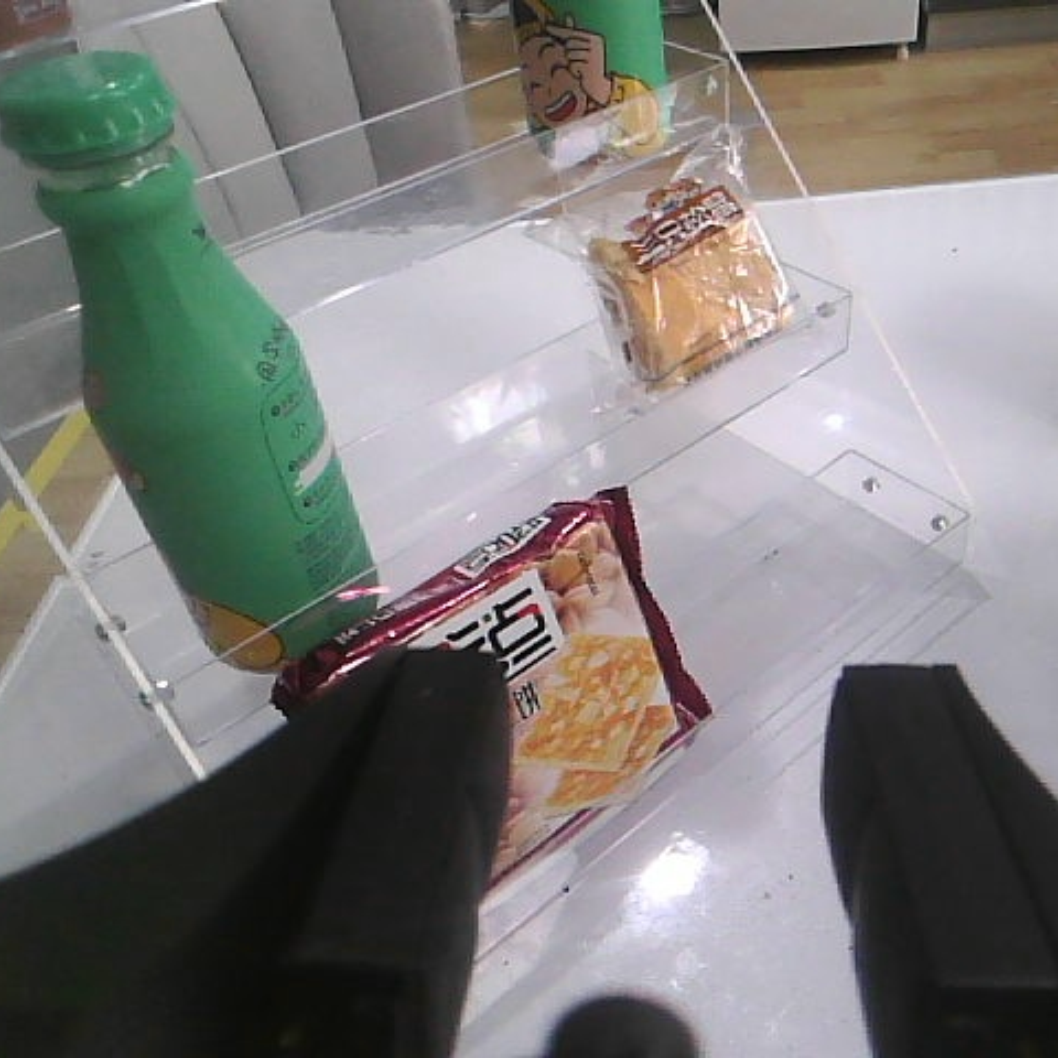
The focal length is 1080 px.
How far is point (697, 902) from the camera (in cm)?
42.0
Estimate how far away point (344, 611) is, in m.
0.383
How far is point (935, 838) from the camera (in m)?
0.084
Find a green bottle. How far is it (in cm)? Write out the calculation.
Location: (199, 391)
Endpoints: (36, 65), (323, 638)
Span in the image = √((323 - 36)² + (638 - 65)²) = 641 px
Actual span ≈ 19.4 cm
Depth = focal length × actual span / span in the image = 1080 × 19.4 / 641 = 32.7 cm
